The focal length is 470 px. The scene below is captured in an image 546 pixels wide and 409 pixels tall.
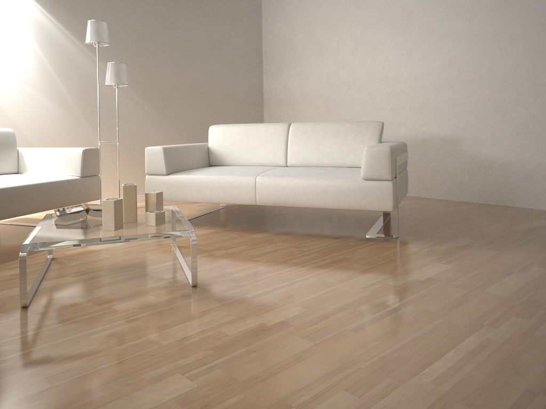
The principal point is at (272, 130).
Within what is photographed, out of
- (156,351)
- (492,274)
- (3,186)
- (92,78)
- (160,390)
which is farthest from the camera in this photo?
(92,78)

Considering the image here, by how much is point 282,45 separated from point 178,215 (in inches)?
151

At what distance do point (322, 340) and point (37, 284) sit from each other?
1361 millimetres

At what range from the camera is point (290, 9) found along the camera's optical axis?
5799 millimetres

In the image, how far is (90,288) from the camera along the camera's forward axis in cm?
206

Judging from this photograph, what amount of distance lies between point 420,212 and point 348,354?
8.18 ft

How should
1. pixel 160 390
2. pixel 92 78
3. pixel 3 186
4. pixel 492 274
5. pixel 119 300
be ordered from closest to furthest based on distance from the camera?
pixel 160 390, pixel 119 300, pixel 492 274, pixel 3 186, pixel 92 78

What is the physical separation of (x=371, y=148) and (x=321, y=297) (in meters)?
1.13

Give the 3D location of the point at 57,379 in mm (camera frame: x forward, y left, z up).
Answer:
(1310, 603, -702)

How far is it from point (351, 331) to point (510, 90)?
3.10 m

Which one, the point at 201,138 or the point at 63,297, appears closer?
the point at 63,297

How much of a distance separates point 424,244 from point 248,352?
1.61 m

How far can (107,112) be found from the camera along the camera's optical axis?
471 centimetres

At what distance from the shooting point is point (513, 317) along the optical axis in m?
1.68

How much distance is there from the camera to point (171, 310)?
1.80m

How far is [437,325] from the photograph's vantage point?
1626 millimetres

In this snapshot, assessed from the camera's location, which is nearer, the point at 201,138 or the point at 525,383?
the point at 525,383

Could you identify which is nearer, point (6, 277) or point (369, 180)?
point (6, 277)

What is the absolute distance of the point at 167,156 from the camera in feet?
11.0

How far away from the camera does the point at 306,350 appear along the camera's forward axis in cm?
146

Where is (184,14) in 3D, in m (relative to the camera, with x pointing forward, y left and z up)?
(5.35, 1.01, 1.33)

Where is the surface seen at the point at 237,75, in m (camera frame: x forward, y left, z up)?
(5.87, 0.45, 0.68)

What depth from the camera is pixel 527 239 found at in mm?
2808
